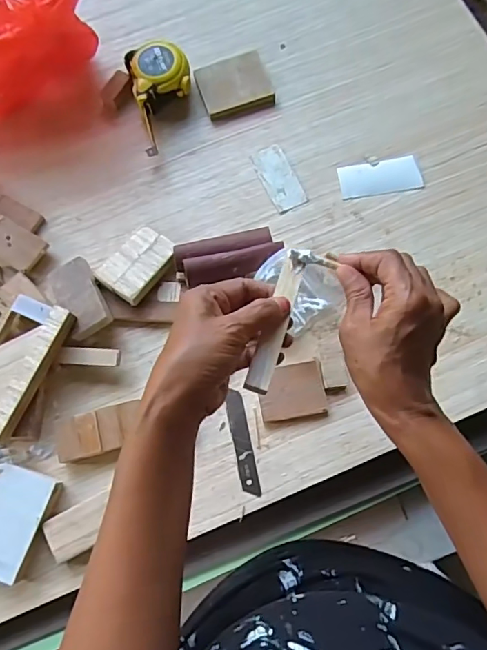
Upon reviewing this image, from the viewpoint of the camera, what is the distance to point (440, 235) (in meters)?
0.54

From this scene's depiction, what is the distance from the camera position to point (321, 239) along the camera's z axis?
538mm

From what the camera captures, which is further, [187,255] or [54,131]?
[54,131]

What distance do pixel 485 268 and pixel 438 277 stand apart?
4.9cm

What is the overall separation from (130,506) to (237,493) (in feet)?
0.64

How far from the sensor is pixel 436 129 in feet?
1.85

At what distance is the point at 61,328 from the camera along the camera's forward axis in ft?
1.59

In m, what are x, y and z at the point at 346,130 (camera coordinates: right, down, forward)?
(0.118, -0.222, 0.573)

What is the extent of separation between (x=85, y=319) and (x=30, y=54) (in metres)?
0.29

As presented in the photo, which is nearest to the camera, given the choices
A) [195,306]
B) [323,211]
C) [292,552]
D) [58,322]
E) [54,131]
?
[195,306]

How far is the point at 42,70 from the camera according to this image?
561 millimetres

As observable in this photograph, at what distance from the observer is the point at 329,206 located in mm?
547

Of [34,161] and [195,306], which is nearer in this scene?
[195,306]

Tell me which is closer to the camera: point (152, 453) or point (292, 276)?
point (152, 453)

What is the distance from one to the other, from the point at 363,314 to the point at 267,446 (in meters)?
0.20

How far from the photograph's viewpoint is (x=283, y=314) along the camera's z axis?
0.34m

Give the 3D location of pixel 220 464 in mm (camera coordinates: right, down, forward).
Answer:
(-22, 133, 477)

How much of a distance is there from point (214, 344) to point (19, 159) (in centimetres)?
42.4

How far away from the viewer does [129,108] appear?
0.59 meters

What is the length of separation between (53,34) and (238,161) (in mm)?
232

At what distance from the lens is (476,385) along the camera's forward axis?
1.585ft

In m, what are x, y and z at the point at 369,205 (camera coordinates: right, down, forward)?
(0.137, -0.130, 0.545)

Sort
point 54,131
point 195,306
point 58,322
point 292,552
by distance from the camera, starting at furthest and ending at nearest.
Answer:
point 54,131
point 58,322
point 292,552
point 195,306
